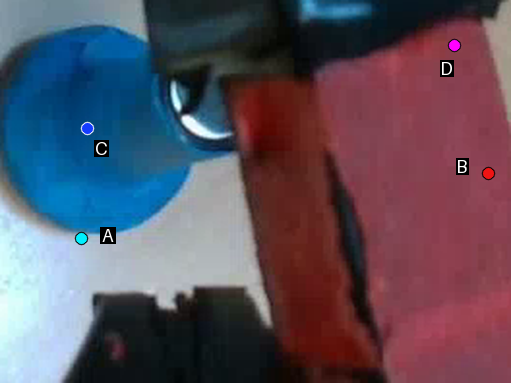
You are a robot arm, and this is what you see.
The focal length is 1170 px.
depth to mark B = 0.100 metres.
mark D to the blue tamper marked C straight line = 0.166 metres.
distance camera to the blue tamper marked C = 0.256 metres.
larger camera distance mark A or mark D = Mark A.
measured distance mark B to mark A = 0.197 metres.
